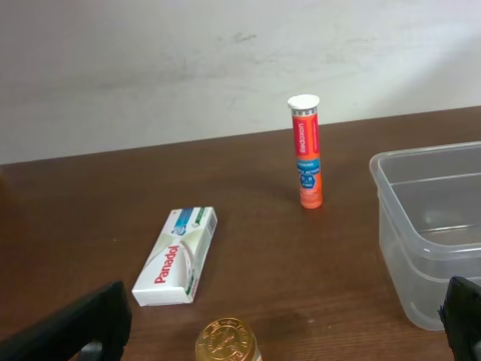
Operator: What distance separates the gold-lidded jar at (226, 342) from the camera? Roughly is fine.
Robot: about 0.21 meters
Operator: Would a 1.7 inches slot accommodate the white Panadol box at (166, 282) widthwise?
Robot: no
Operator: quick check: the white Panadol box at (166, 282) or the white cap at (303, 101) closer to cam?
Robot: the white Panadol box
